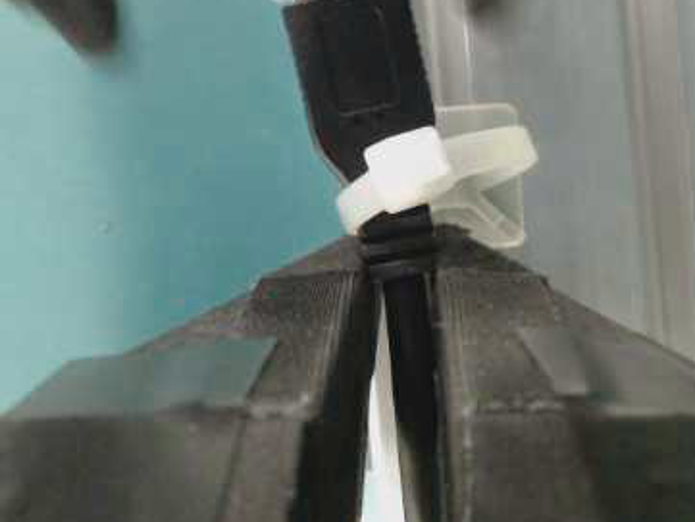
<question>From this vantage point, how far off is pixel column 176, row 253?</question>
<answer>approx. 21.2 centimeters</answer>
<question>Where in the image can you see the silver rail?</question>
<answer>column 624, row 33</answer>
